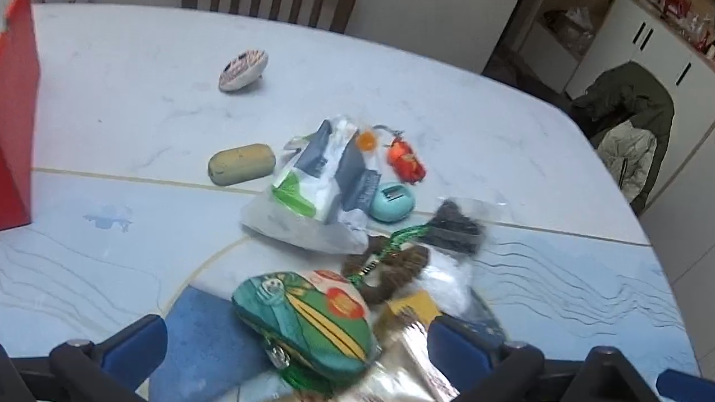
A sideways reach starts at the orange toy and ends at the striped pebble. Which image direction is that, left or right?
left
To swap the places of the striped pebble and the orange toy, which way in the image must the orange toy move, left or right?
left
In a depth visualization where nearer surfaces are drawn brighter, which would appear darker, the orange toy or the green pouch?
the orange toy
